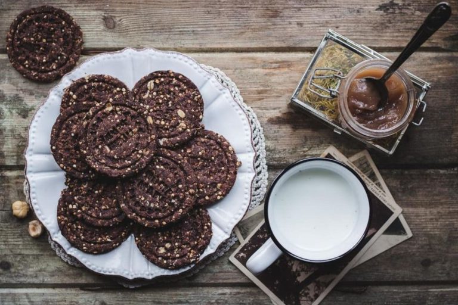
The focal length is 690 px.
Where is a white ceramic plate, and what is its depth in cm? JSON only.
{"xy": [213, 120], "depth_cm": 63.9}
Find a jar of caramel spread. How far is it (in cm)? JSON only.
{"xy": [369, 105], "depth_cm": 62.7}
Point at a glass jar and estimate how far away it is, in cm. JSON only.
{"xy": [351, 119], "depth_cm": 62.0}
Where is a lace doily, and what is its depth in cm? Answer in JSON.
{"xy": [253, 204], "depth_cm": 66.1}
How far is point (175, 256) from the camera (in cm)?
62.9
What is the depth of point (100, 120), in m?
0.606
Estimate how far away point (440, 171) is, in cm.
68.9
